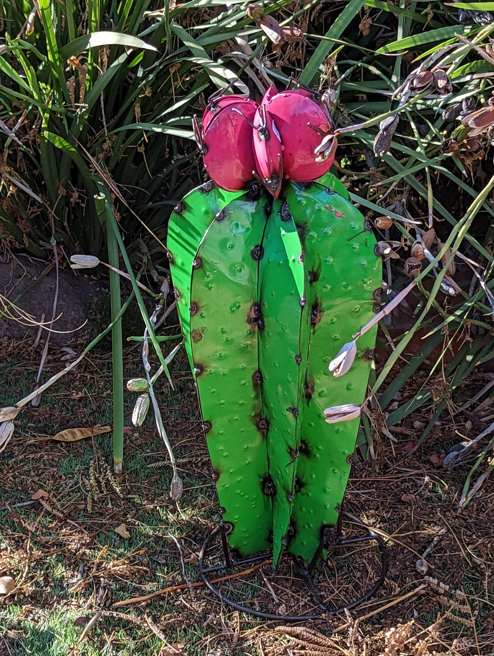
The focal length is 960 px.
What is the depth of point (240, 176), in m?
0.94
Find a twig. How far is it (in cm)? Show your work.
Location: (185, 587)
Opposite edges: (112, 605), (270, 561)
Size in pixels = sqrt((270 - 112)**2 + (605 - 561)**2) = 164 px
Actual size ~ 18.5 cm
Distance = focal length * actual size / size in pixels = 960 * 18.5 / 164 = 108.3 cm
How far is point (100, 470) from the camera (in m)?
1.24
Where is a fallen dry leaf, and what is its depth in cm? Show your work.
Location: (79, 433)
Opposite edges: (50, 438), (111, 428)
Size in pixels = sqrt((111 - 50)**2 + (438 - 428)**2) = 62 px
Actual size ~ 8.3 cm
Distance = focal length * actual size / size in pixels = 960 * 8.3 / 62 = 128.5 cm
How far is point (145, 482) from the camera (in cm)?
122.8
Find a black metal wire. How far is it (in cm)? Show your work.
Location: (301, 572)
Opposite edges: (201, 576), (386, 571)
Size in pixels = sqrt((386 - 201)**2 + (576 - 571)**2) = 185 px
Actual size ~ 20.9 cm
Distance = focal length * actual size / size in pixels = 960 * 20.9 / 185 = 108.5 cm
